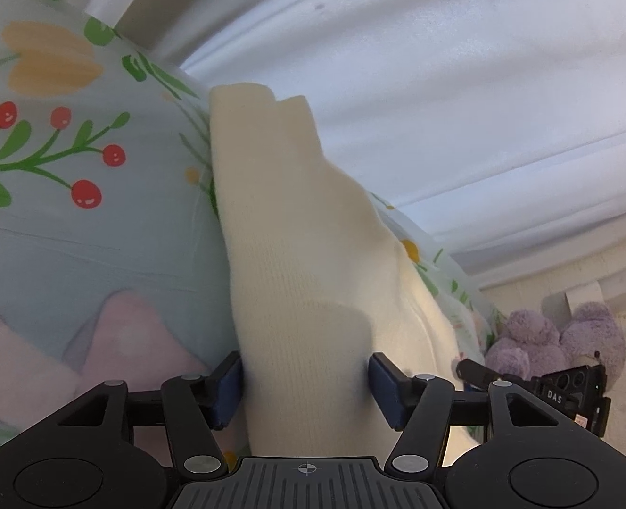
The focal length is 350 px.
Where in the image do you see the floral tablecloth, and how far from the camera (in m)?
(45, 229), 0.103 m

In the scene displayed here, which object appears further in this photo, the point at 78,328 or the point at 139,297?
the point at 139,297

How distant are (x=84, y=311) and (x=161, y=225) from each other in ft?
0.18

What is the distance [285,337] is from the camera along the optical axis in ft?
0.44

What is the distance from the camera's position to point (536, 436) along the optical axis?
0.06 m

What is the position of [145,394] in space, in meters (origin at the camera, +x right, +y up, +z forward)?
(-0.048, -0.040, 0.088)

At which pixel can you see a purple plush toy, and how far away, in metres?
(564, 337), 0.539 metres

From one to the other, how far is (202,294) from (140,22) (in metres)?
0.19

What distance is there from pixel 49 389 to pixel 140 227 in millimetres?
77

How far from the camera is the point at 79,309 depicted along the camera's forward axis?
0.11 meters

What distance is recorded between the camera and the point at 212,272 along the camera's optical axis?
0.525ft

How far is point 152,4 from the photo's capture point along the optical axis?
0.548 feet

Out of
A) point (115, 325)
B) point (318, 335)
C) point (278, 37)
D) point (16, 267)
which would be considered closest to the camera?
point (16, 267)

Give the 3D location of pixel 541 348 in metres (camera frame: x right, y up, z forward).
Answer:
(0.430, -0.169, 0.543)

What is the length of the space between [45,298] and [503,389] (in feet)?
0.49

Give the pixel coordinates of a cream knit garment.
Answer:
[295, 248]

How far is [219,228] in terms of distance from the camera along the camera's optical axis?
0.17m

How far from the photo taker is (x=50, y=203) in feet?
0.35

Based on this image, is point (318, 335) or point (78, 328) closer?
point (78, 328)

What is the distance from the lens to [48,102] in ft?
0.36
